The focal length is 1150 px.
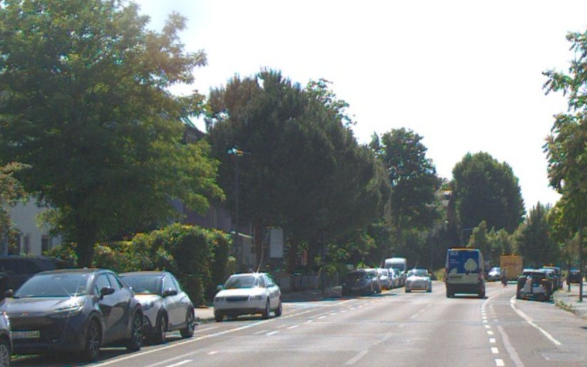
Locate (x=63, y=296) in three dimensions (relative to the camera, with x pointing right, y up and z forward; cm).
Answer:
(-398, -188, 2025)

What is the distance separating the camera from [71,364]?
19.4 m

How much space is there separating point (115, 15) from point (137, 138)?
3.68 metres

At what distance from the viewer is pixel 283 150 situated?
221ft

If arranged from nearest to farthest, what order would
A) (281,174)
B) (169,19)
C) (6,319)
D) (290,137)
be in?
(6,319) < (169,19) < (290,137) < (281,174)

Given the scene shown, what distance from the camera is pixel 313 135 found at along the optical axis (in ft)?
219

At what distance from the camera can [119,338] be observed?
21.8 metres

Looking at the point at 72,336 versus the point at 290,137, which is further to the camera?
the point at 290,137

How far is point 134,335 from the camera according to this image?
22353 millimetres

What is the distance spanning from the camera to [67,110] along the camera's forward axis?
113 ft

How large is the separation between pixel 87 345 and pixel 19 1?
20.5m

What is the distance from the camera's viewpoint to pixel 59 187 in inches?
1431

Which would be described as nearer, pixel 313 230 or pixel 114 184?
pixel 114 184

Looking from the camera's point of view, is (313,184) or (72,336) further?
(313,184)

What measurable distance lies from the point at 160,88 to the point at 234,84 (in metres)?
32.2

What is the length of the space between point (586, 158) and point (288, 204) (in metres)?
34.1

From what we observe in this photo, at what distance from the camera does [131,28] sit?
3713cm

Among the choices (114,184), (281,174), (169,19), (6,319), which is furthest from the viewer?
(281,174)

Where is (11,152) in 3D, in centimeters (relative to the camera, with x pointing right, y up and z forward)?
(-838, 87, 3522)

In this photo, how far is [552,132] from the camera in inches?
1502

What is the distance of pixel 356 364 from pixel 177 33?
22.5 metres

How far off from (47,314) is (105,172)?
1563cm

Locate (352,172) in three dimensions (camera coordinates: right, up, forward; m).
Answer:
(3.65, 0.64, 70.15)
